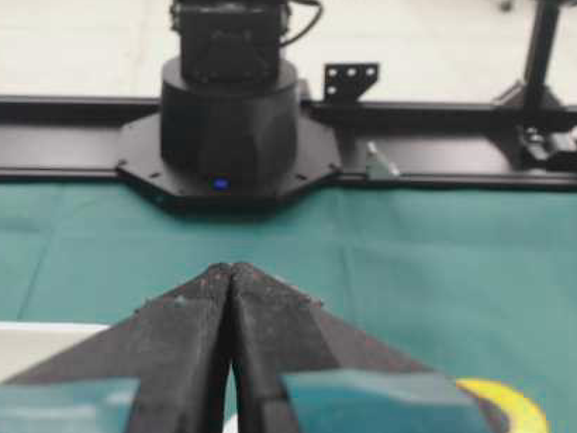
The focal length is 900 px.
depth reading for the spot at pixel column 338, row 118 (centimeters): 96.9
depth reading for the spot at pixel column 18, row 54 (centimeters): 311.2
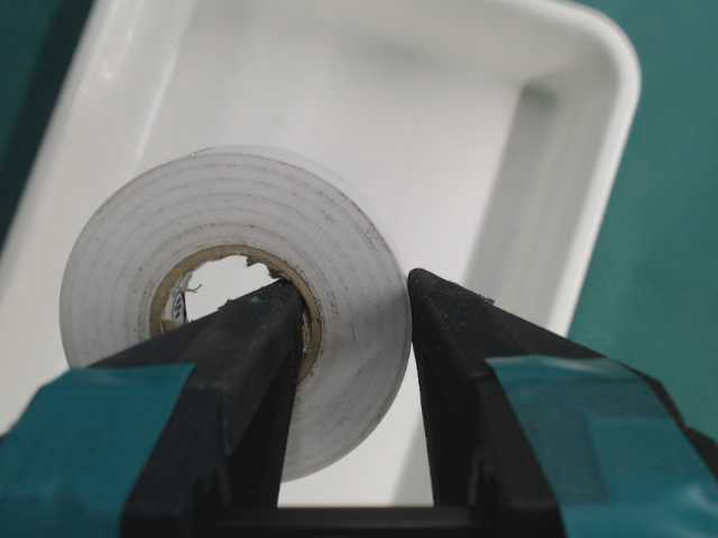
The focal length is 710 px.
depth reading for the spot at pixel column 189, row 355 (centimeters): 10.5
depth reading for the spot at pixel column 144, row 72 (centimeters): 32.1
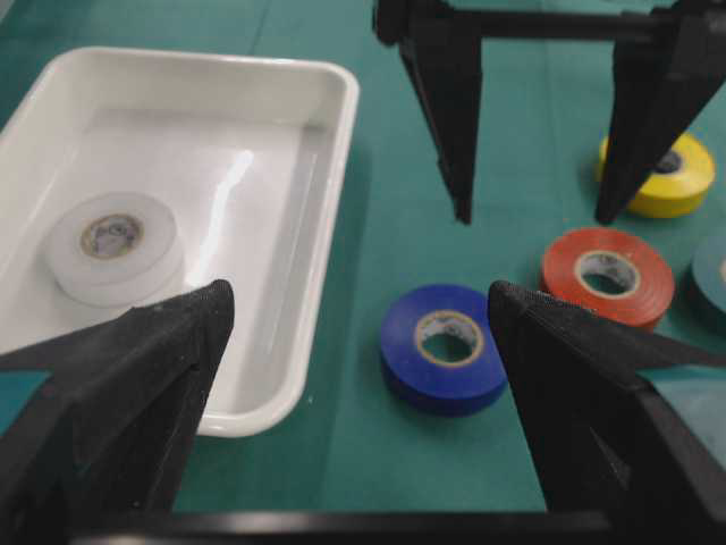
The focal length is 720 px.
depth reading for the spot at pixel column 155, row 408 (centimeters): 13.6
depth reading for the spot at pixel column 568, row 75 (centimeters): 57.5
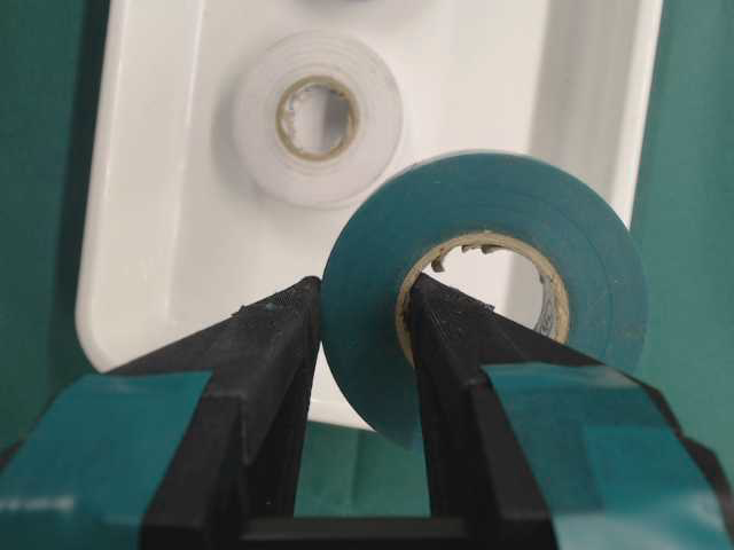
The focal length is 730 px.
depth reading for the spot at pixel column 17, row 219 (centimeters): 36.1
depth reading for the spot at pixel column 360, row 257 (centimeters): 15.3
